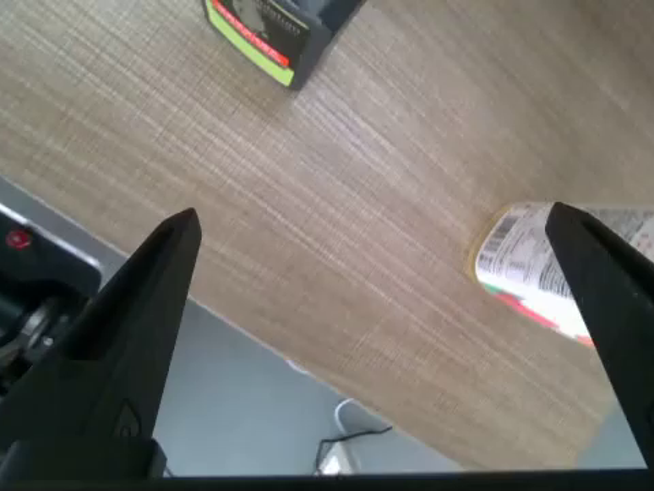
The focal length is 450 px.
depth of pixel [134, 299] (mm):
88
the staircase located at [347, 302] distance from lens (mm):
No staircase visible.
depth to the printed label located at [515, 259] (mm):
226
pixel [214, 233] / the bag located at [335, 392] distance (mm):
No bag in view.
